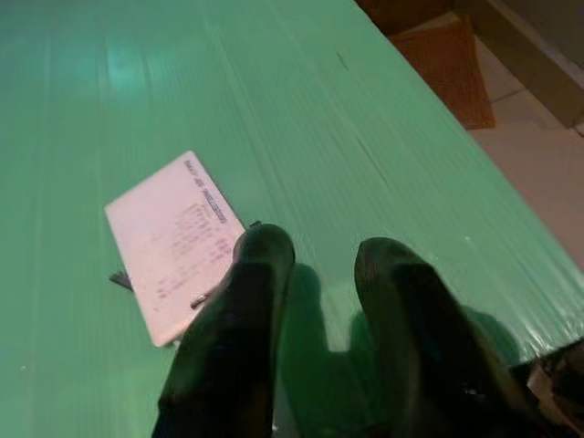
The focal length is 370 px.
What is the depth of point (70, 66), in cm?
26.4
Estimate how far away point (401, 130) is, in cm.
16.9
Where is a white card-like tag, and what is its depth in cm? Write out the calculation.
Location: (177, 230)
Edges: (130, 278), (232, 210)
Size in pixels = sqrt((232 - 130)^2 + (278 - 210)^2) = 123 px
Real size: about 5.3 cm
Depth = focal length * real size / size in pixels = 370 * 5.3 / 123 = 15.9 cm
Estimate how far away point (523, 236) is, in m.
0.133
